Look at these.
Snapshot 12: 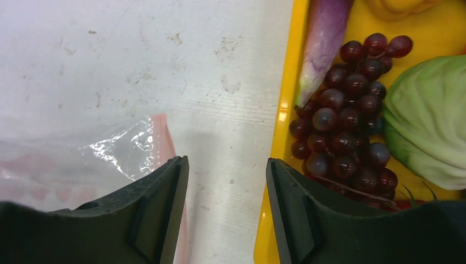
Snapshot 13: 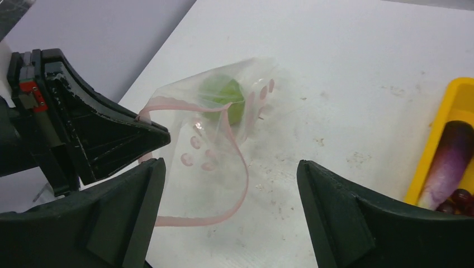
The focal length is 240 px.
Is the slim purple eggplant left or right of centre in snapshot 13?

right

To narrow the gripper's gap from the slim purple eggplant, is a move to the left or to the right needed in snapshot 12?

right

